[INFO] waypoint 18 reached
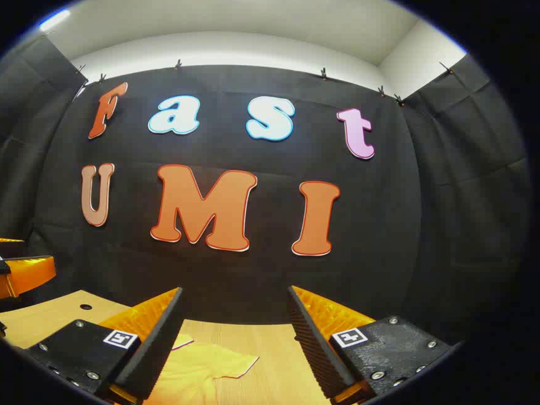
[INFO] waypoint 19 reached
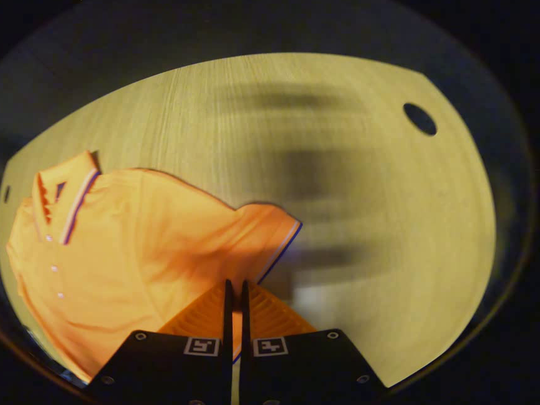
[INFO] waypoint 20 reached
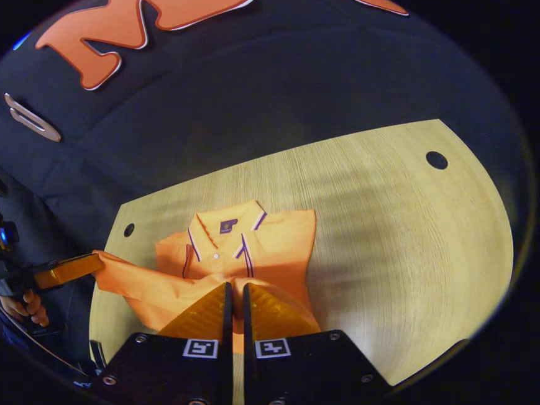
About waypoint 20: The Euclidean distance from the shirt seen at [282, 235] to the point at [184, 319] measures 25cm.
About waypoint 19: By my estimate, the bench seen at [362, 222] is 15cm from the camera.
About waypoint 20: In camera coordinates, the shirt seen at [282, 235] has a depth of 33cm.
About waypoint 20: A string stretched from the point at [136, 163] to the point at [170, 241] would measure 26cm.
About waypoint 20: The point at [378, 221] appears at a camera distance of 29cm.
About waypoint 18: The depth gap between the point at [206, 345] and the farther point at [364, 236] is 28cm.
